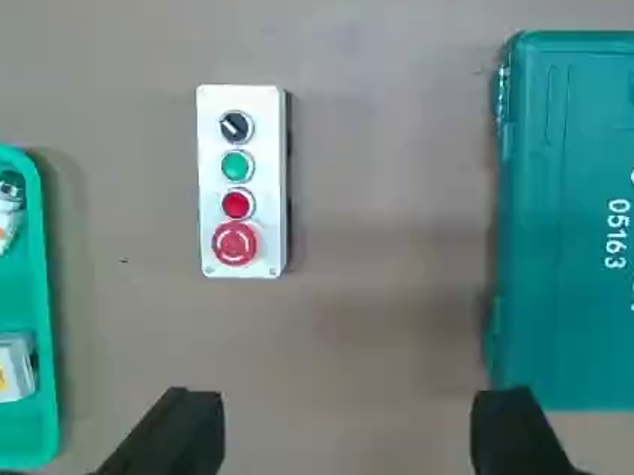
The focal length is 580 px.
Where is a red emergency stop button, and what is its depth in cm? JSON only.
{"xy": [235, 239], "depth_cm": 50.2}
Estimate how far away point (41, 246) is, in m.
0.562
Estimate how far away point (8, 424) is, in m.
0.620
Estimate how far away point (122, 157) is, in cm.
57.1
